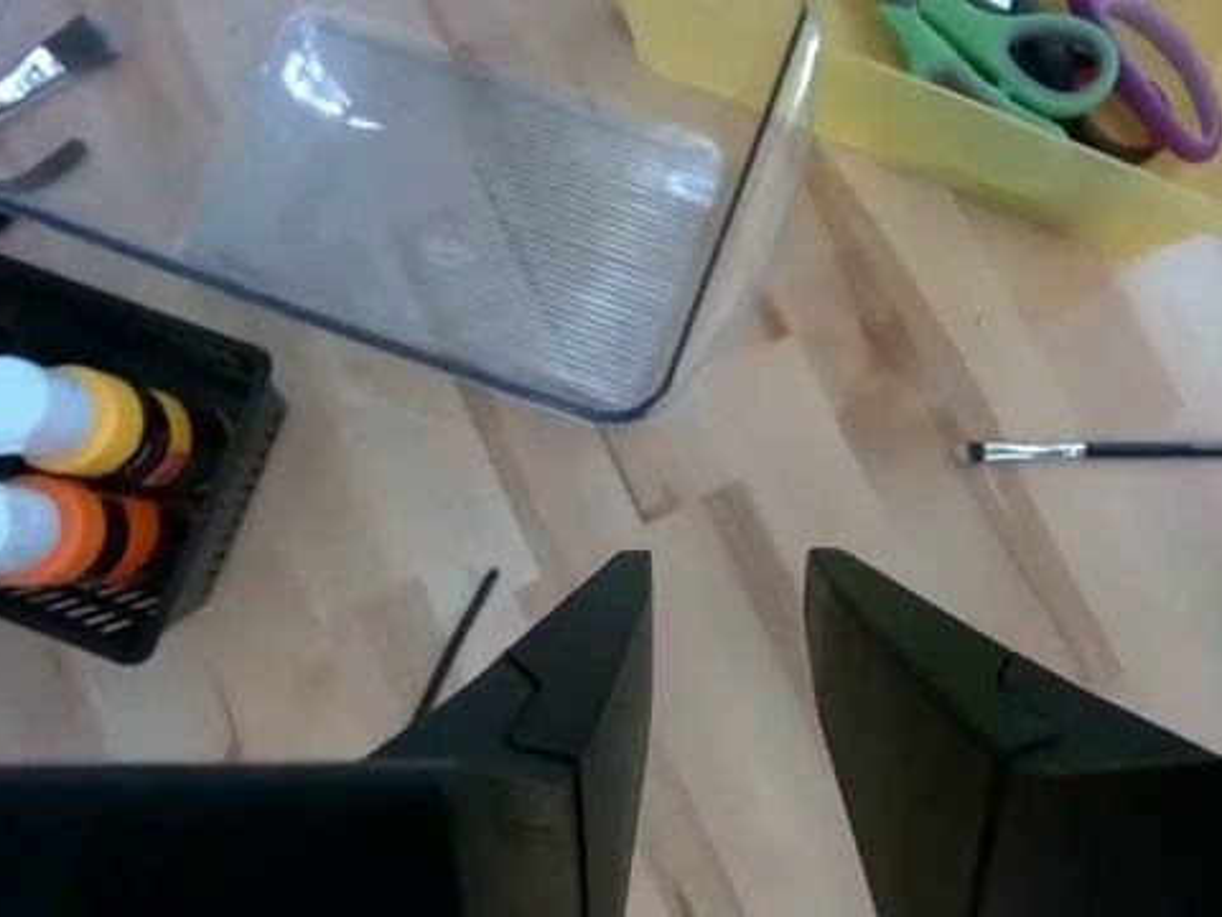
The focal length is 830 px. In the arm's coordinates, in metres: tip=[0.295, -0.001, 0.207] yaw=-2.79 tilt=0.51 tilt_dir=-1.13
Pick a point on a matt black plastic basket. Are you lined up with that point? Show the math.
Matt black plastic basket: at (57, 322)
Going straight down, the gripper lands at: (725, 585)
Gap right in the picture ≈ -0.252 m
Gap up in the picture ≈ 0.098 m
Picture right, in the arm's axes = (cos(yaw), sin(yaw)) = (cos(-2.79), sin(-2.79)) = (-0.939, -0.344)
Picture up, in the arm's axes = (-sin(yaw), cos(yaw)) = (0.344, -0.939)
Move = gap right × picture right + gap up × picture up = -0.252 × (-0.939, -0.344) + 0.098 × (0.344, -0.939) = (0.270, -0.005) m
Goal = tip + move = (0.295, -0.001) + (0.270, -0.005) = (0.565, -0.006) m
Length of the move = √(0.270² + (-0.005)²) = 0.270 m
Lined up (within 0.02 m)? 0.270 ≥ 0.02, so no
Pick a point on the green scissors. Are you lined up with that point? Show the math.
Green scissors: at (958, 39)
Going straight down, the gripper lands at: (725, 585)
Gap right in the picture ≈ 0.097 m
Gap up in the picture ≈ 0.219 m
Picture right, in the arm's axes = (cos(yaw), sin(yaw)) = (cos(-2.79), sin(-2.79)) = (-0.939, -0.344)
Picture up, in the arm's axes = (-sin(yaw), cos(yaw)) = (0.344, -0.939)
Move = gap right × picture right + gap up × picture up = 0.097 × (-0.939, -0.344) + 0.219 × (0.344, -0.939) = (-0.016, -0.239) m
Goal = tip + move = (0.295, -0.001) + (-0.016, -0.239) = (0.279, -0.240) m
Length of the move = √((-0.016)² + (-0.239)²) = 0.240 m
Lined up (within 0.02 m)? 0.240 ≥ 0.02, so no
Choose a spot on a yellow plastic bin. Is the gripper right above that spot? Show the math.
Yellow plastic bin: at (1134, 207)
Going straight down, the gripper lands at: (725, 585)
Gap right in the picture ≈ 0.150 m
Gap up in the picture ≈ 0.136 m
Picture right, in the arm's axes = (cos(yaw), sin(yaw)) = (cos(-2.79), sin(-2.79)) = (-0.939, -0.344)
Picture up, in the arm's axes = (-sin(yaw), cos(yaw)) = (0.344, -0.939)
Move = gap right × picture right + gap up × picture up = 0.150 × (-0.939, -0.344) + 0.136 × (0.344, -0.939) = (-0.094, -0.179) m
Goal = tip + move = (0.295, -0.001) + (-0.094, -0.179) = (0.201, -0.180) m
Length of the move = √((-0.094)² + (-0.179)²) = 0.202 m
Lined up (within 0.02 m)? 0.202 ≥ 0.02, so no
